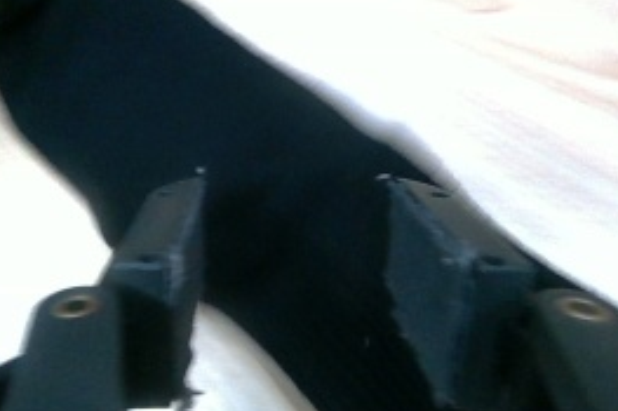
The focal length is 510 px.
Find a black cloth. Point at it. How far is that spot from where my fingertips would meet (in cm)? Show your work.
Where the fingertips would meet: at (286, 229), depth ≈ 11.2 cm
Black cloth: at (144, 102), depth ≈ 18.1 cm
Forward = object depth - fingertip depth = 18.1 - 11.2 = 6.9 cm
Right of the fingertips ≈ -4.5 cm
Down from the fingertips ≈ -4.1 cm
Distance = √(forward² + right² + down²) = √(6.9² + (-4.5)² + (-4.1)²) = 9.2 cm
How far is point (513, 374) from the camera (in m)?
0.071
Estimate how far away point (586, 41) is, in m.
0.169
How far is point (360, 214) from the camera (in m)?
0.147
